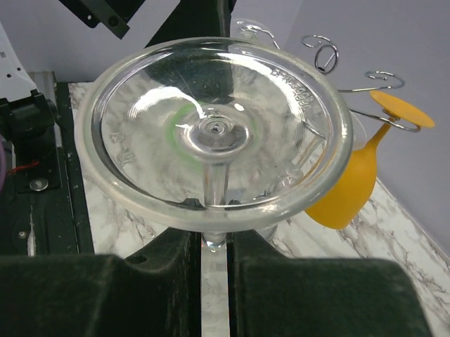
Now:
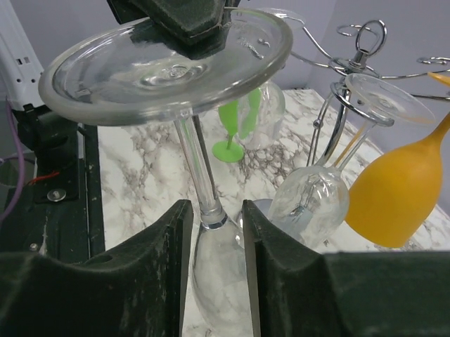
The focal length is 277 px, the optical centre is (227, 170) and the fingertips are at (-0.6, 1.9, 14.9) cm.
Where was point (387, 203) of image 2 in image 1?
[335, 194]
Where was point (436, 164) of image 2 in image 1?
[373, 164]
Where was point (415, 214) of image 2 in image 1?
[356, 203]
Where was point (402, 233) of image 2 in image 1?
[346, 217]
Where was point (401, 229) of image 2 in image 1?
[345, 214]
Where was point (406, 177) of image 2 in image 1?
[350, 174]
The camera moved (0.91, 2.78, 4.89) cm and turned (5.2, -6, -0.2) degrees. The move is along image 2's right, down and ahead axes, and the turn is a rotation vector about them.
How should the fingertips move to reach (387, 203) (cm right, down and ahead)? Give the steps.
In image 1: (335, 194)
Lens distortion: small
Without the rotation = (335, 194) rotated by (-5.2, 6, 0.2) degrees = (371, 222)
Disparity in y = 222 - 203 = 19 px
Pixels from centre = 222 - 170 = 52 px
Depth = (focal length * move down - pixels from centre * move ahead) / disparity = (277 * 2.78 - 52 * 4.89) / 19 = (770.06 - 254.28) / 19 = 515.78 / 19 = 27.1 cm
Right of the camera ≈ 15.9 cm
Down from the camera ≈ 3.3 cm
Offset = (right, down, depth) - fingertips = (15.9, 3.3, 27.1) - (-0.6, 1.9, 14.9) = (16.5, 1.4, 12.2) cm
Would closing now pinch that exact spot? no
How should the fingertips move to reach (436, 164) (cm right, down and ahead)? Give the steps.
In image 1: (373, 164)
Lens distortion: small
Without the rotation = (373, 164) rotated by (-5.2, 6, 0.2) degrees = (413, 190)
Disparity in y = 190 - 164 = 26 px
Pixels from centre = 190 - 170 = 20 px
Depth = (focal length * move down - pixels from centre * move ahead) / disparity = (277 * 2.78 - 20 * 4.89) / 26 = (770.06 - 97.8) / 26 = 672.26 / 26 = 25.9 cm
Right of the camera ≈ 20.0 cm
Down from the camera ≈ -0.6 cm
Offset = (right, down, depth) - fingertips = (20.0, -0.6, 25.9) - (-0.6, 1.9, 14.9) = (20.6, -2.5, 11.0) cm
Would closing now pinch that exact spot? no
